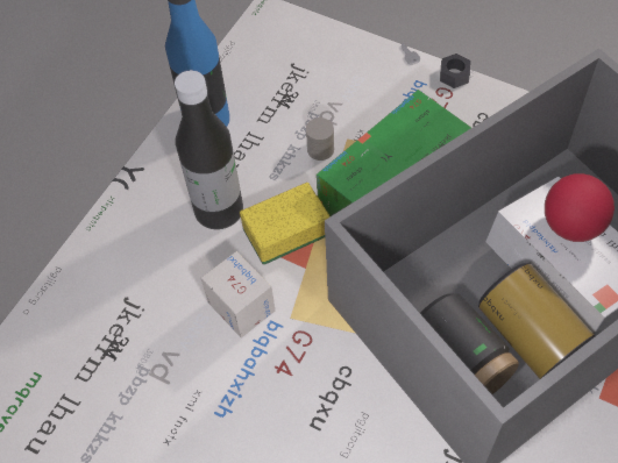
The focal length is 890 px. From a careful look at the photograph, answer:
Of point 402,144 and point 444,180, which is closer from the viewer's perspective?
point 444,180

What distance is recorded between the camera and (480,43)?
2.123 metres

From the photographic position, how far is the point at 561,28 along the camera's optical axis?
2140 millimetres

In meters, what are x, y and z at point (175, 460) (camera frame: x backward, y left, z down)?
(-0.931, 0.138, 0.237)

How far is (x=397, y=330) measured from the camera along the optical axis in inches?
34.13

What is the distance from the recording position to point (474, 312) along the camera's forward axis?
3.063 feet

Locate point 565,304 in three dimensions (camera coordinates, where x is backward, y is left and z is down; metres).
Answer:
(-0.929, -0.270, 0.077)

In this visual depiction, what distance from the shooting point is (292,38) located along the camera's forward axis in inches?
48.64

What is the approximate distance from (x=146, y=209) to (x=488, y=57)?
1243 millimetres

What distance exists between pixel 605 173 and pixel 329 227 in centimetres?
40.4

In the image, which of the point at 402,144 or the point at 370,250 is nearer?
the point at 370,250

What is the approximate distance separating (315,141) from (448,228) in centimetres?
19.4

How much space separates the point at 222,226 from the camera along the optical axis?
3.517ft

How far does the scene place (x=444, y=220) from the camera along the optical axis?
1.035m

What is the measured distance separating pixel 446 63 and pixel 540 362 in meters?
0.450

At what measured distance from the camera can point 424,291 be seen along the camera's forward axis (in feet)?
3.340
